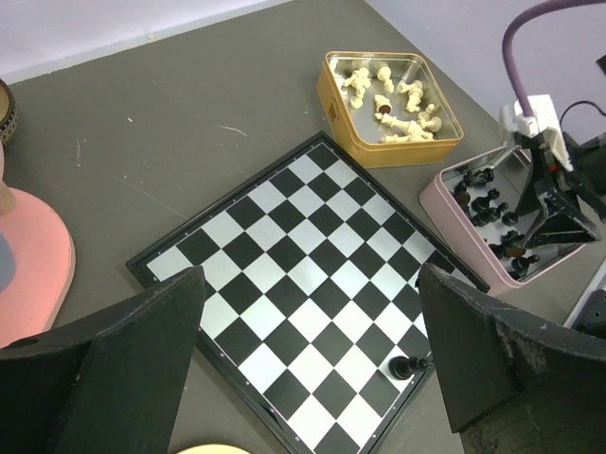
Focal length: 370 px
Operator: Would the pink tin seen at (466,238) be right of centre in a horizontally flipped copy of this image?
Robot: no
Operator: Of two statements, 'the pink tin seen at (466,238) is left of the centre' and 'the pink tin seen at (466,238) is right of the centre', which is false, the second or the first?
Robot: the first
